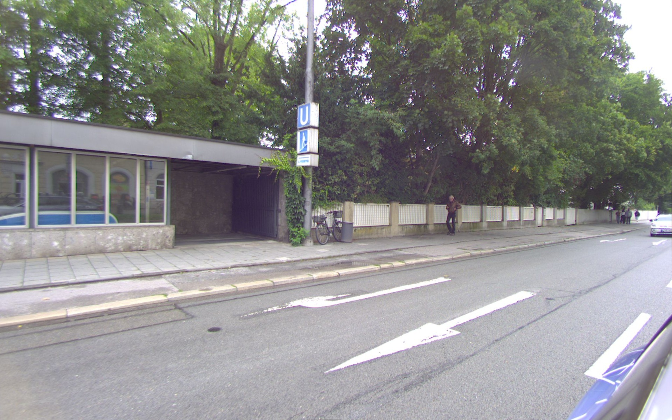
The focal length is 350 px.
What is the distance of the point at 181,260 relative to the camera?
8140 millimetres

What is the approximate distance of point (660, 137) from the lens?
3136 centimetres

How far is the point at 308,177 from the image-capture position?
11.6 m

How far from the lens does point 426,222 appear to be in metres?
16.9

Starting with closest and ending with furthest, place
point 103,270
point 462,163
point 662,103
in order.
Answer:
1. point 103,270
2. point 462,163
3. point 662,103

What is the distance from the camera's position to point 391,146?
14223 mm

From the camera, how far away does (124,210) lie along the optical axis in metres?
12.3

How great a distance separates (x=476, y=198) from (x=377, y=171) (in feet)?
29.9

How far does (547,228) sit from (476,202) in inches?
289

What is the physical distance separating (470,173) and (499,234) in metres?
3.61

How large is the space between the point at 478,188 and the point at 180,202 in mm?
15969

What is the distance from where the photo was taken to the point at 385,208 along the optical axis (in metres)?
15.0

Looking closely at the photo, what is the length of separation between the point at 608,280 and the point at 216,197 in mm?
12961

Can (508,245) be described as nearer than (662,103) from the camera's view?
Yes

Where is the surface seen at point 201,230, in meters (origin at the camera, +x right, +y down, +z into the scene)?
(-5.27, 0.98, 14.12)

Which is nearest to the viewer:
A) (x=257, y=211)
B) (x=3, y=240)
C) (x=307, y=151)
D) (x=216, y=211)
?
(x=3, y=240)

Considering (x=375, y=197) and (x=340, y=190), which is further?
(x=375, y=197)

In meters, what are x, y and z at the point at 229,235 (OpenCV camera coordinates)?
(-3.91, 1.10, 13.32)

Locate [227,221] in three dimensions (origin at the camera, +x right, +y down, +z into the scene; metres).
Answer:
(-4.44, 0.64, 14.82)

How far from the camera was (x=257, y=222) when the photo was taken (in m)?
13.0

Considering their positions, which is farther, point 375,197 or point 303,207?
point 375,197

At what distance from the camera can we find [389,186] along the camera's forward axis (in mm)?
14883

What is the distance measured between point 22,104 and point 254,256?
8505mm
